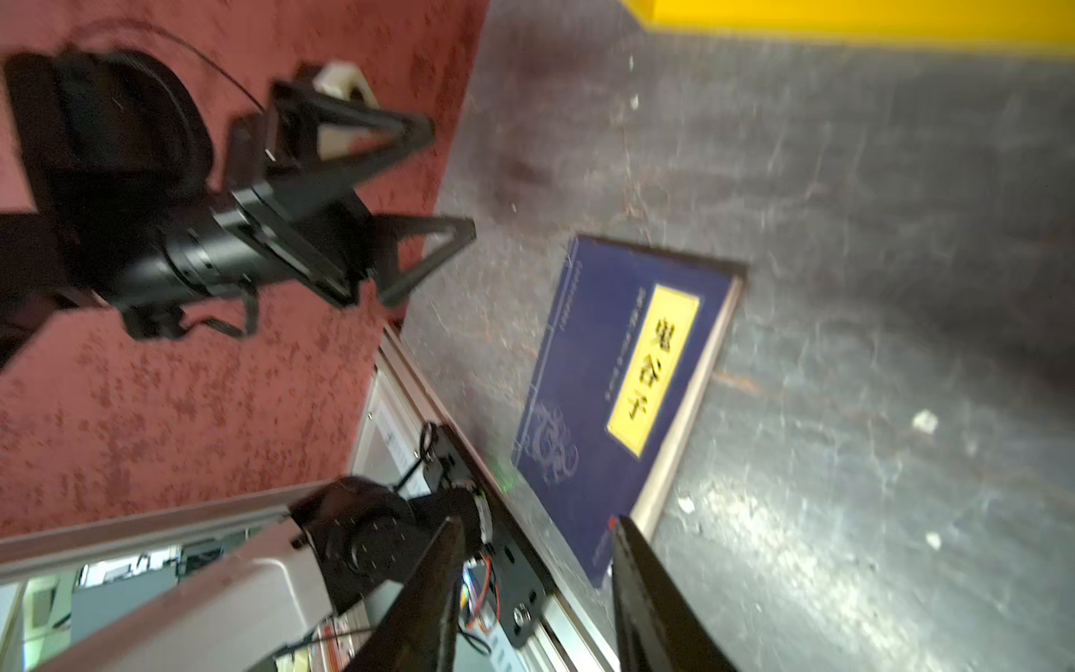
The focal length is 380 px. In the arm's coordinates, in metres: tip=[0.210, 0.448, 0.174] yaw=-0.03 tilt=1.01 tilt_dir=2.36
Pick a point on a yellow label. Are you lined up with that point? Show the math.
Yellow label: at (673, 306)
Where the gripper would land if lowered vertically: (756, 459)
Gap right in the image ≈ -0.032 m
Gap up in the image ≈ 0.080 m
Image right, in the arm's axes = (cos(yaw), sin(yaw)) = (cos(-0.03), sin(-0.03)) = (1.000, -0.030)
Image up, in the arm's axes = (-sin(yaw), cos(yaw)) = (0.030, 1.000)
Move = gap right * image right + gap up * image up = -0.032 * (1.000, -0.030) + 0.080 * (0.030, 1.000) = (-0.030, 0.081) m
New position = tip + move = (0.210, 0.448) + (-0.030, 0.081) = (0.180, 0.529) m
Length of the move = sqrt((-0.030)^2 + 0.081^2) = 0.086 m
Lined up (within 0.02 m)? 0.086 >= 0.02, so no
